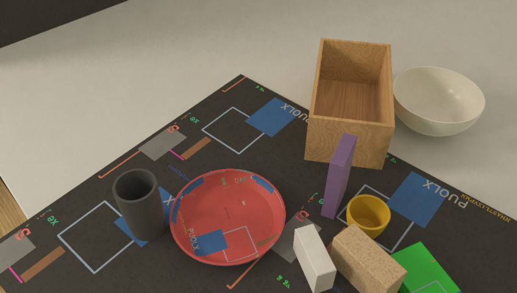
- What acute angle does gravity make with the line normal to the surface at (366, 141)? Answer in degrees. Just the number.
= 90
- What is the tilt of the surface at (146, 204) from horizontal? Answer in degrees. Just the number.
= 90
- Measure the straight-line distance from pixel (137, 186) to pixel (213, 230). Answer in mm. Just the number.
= 98
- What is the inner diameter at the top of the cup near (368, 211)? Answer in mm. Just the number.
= 41
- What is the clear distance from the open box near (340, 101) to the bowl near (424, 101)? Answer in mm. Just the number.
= 5
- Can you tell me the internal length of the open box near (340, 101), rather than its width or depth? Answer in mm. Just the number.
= 166
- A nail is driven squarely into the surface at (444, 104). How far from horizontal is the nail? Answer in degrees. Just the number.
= 51
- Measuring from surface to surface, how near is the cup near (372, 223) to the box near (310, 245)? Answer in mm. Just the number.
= 41
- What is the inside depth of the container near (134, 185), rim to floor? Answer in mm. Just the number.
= 70
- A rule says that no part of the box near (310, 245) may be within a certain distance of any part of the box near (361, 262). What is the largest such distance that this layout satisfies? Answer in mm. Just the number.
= 10
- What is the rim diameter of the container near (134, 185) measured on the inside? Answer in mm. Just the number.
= 39
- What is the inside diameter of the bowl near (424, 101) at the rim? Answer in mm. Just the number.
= 117
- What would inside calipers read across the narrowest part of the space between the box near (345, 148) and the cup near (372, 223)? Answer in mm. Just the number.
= 11
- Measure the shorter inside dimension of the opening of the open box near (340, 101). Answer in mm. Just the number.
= 91
